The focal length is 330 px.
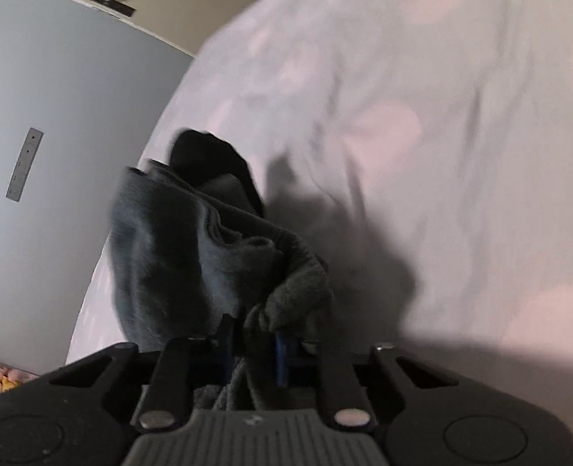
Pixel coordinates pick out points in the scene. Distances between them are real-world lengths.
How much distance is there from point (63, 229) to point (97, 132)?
0.568 m

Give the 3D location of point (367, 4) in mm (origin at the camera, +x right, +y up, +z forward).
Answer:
(96, 252, 294)

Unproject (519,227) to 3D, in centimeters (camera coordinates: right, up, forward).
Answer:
(11.0, 0.4, 12.8)

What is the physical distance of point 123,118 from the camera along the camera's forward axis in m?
1.501

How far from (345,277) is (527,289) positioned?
10.9 centimetres

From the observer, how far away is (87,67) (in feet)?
4.321

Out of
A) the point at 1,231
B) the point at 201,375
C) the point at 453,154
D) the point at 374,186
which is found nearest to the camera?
the point at 201,375

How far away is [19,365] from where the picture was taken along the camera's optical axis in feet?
5.024

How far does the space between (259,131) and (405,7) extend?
0.211m

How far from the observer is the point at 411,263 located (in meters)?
0.168

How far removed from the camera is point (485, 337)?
123 millimetres

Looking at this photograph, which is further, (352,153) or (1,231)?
(1,231)

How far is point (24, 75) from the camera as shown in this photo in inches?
45.54

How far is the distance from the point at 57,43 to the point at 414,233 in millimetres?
1873

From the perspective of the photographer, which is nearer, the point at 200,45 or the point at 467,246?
the point at 467,246

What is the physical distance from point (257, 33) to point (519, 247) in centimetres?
57.8

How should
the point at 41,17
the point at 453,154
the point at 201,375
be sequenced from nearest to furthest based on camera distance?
the point at 201,375, the point at 453,154, the point at 41,17

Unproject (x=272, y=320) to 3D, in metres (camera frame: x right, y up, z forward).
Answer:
(-0.005, -0.031, 0.114)

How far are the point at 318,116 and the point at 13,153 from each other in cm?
178.5

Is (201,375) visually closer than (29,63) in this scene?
Yes

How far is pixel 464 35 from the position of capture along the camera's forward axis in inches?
7.26

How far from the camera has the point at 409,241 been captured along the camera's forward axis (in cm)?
17.3

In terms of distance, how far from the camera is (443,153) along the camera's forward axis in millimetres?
175
